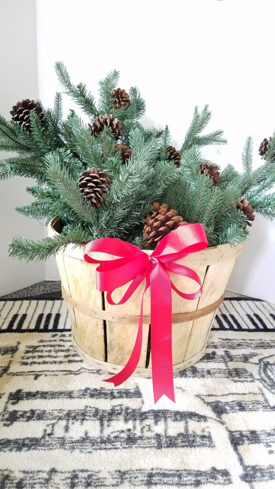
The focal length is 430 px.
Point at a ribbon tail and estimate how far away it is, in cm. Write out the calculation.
Position in the image: (161, 334)
Opposite edges: (158, 263), (163, 394)
Size in the image = √((163 − 158)² + (394 − 263)²) = 131 px
Real size ≈ 23.7 cm
Distance from the camera = focal length × real size / size in the image = 430 × 23.7 / 131 = 77.8 cm
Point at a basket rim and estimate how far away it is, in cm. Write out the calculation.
Position in the image: (195, 257)
Opposite edges: (48, 235), (239, 253)
Size in the image = √((239 − 48)² + (253 − 235)²) = 192 px
Real size ≈ 36.2 cm
Distance from the camera = focal length × real size / size in the image = 430 × 36.2 / 192 = 81.1 cm
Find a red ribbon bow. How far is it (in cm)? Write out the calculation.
Position in the image: (159, 293)
Opposite edges: (156, 402), (162, 239)
Size in the image = √((162 − 156)² + (402 − 239)²) = 163 px
Real size ≈ 28.9 cm
Distance from the camera = focal length × real size / size in the image = 430 × 28.9 / 163 = 76.2 cm
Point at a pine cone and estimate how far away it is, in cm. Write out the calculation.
Position in the image: (160, 223)
Opposite edges: (145, 242), (173, 208)
Size in the image = √((173 − 145)² + (242 − 208)²) = 44 px
Real size ≈ 7.9 cm
Distance from the camera = focal length × real size / size in the image = 430 × 7.9 / 44 = 77.2 cm
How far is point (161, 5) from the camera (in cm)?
115.6
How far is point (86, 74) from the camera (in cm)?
119.7
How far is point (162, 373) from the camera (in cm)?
78.5
